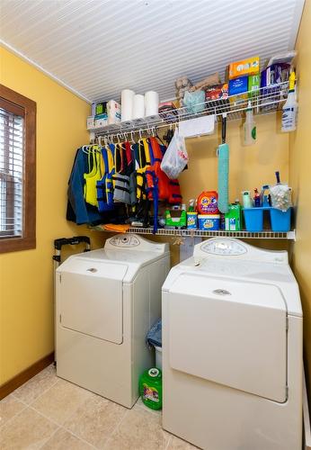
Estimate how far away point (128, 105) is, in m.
2.016
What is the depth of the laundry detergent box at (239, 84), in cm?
160.4
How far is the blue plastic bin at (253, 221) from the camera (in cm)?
159.4
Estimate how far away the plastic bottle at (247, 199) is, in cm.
165.4
